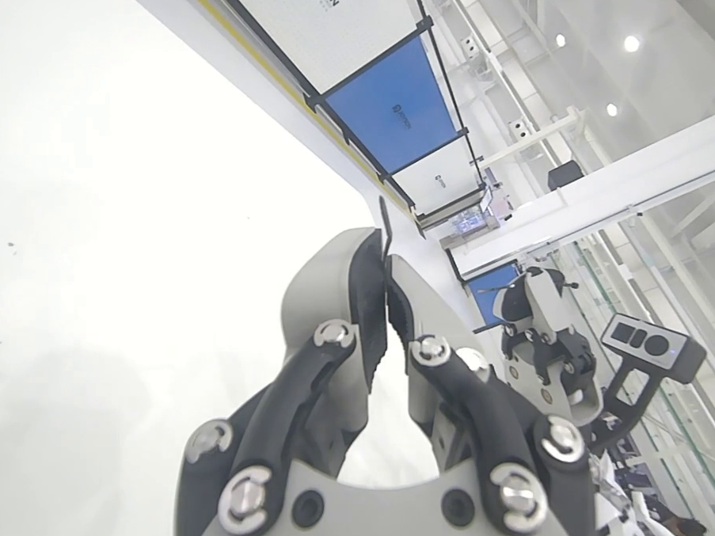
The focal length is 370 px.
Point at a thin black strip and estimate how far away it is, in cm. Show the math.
Location: (424, 26)
Edge pixels: (335, 91), (431, 20)
Apparent span = sqrt((431 - 335)^2 + (91 - 20)^2) = 119 px
Real span ≈ 70.1 cm
Distance = focal length * real span / apparent span = 370 * 70.1 / 119 = 218.0 cm
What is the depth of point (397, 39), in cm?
211.7
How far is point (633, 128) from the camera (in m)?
3.98
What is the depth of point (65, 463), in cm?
16.2
